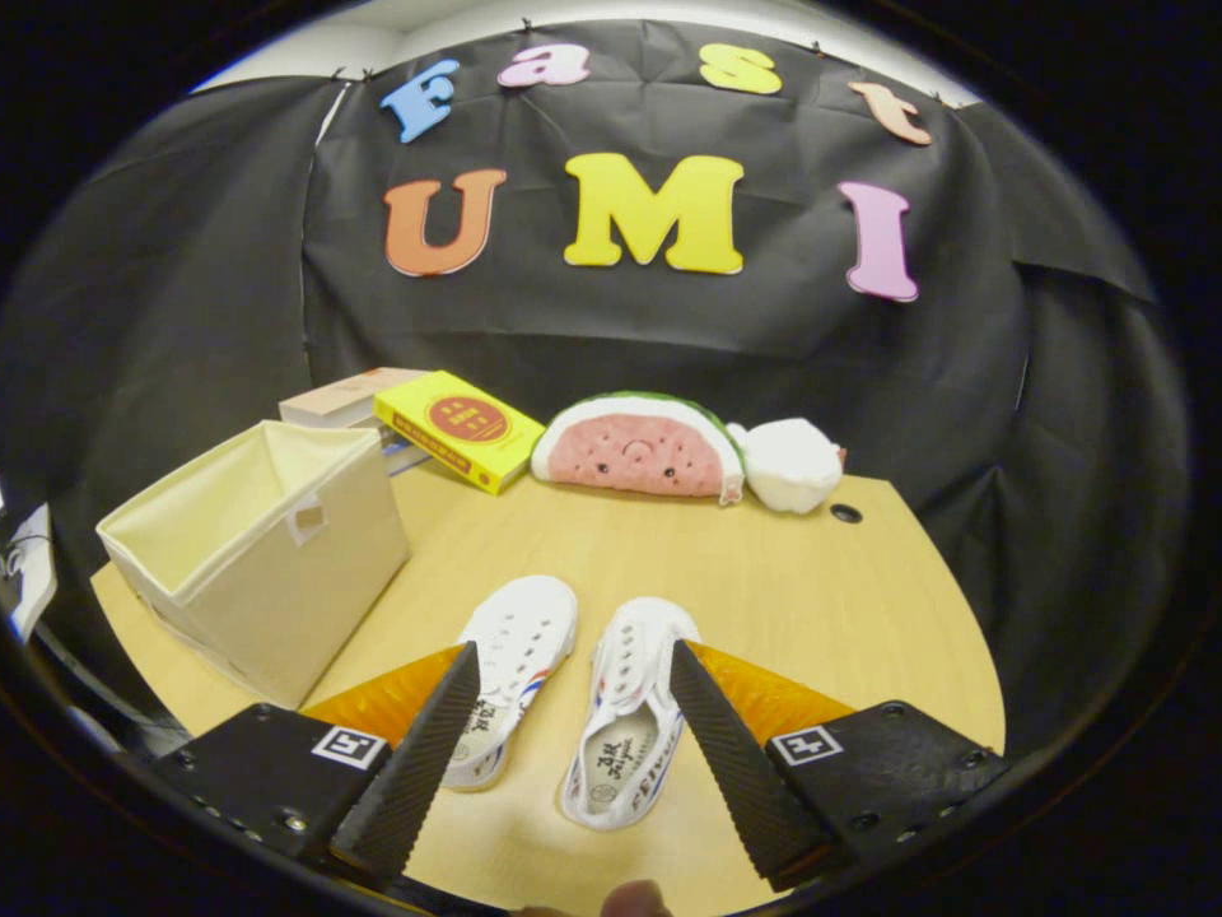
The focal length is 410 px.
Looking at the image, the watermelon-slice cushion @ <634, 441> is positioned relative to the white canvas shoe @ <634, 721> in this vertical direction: up.
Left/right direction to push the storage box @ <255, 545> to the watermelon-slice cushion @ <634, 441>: right.
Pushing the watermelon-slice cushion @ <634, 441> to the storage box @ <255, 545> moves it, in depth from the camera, closer
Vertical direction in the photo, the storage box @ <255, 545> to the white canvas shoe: down.
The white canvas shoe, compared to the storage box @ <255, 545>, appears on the right side in the image.
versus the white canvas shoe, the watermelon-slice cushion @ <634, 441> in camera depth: farther
